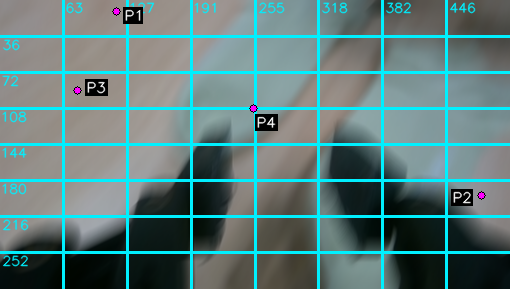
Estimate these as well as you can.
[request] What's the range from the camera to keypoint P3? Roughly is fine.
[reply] 0.18 m
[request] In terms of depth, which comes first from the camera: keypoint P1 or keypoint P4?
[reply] keypoint P4
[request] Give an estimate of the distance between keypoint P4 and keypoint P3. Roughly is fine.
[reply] 0.12 m
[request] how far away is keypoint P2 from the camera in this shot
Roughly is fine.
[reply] 0.15 m
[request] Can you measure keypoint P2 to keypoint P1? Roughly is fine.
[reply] 0.29 m
